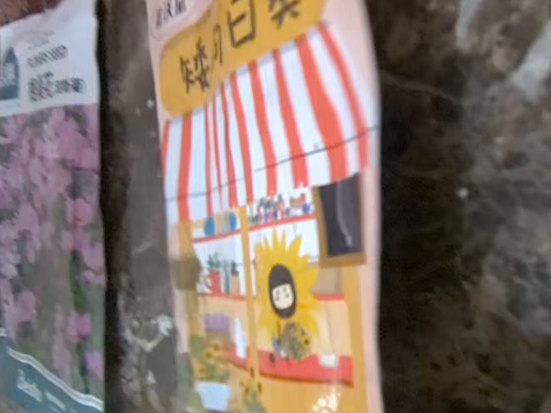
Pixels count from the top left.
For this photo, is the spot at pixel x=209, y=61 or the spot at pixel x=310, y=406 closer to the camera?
spot at pixel x=310, y=406

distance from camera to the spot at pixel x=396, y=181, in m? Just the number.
0.116

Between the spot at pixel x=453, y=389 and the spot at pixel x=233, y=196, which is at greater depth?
spot at pixel x=233, y=196

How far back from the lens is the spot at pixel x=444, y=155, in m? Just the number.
0.105

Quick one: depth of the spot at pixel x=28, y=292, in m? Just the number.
0.286

